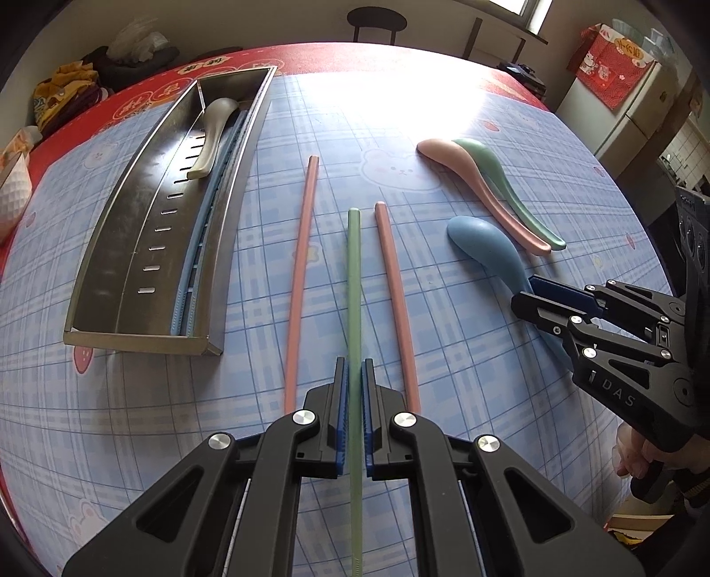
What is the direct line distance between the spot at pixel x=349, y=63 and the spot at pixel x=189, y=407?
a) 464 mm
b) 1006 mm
a) 464 mm
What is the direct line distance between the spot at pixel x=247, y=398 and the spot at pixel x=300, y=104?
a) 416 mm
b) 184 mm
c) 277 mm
c) 277 mm
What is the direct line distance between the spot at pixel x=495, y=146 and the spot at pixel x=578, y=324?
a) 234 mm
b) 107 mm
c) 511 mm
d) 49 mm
a) 234 mm
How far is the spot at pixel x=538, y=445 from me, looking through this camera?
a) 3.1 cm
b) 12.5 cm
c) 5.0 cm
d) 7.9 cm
b) 12.5 cm
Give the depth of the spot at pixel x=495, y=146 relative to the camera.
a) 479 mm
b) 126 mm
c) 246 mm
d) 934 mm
c) 246 mm
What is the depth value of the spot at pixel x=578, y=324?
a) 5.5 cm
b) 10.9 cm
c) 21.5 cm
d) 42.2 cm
b) 10.9 cm
